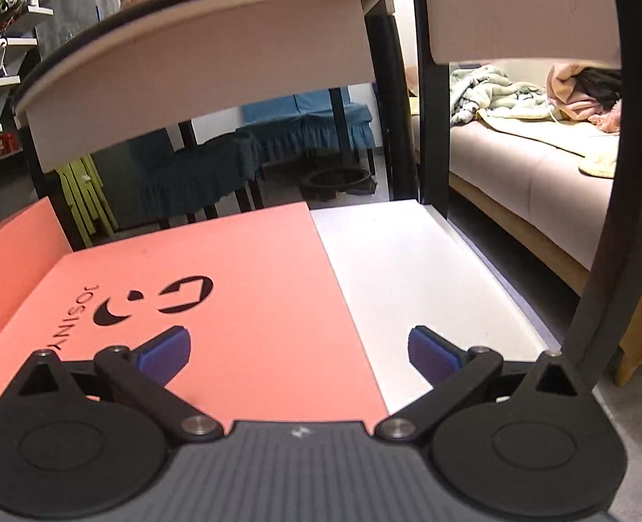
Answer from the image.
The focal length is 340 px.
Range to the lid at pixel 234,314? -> ~19.8 cm.
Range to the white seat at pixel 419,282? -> ~28.0 cm.
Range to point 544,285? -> ~73.9 cm.
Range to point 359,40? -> ~44.5 cm.
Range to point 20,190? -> ~168.3 cm.
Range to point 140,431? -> ~4.9 cm.
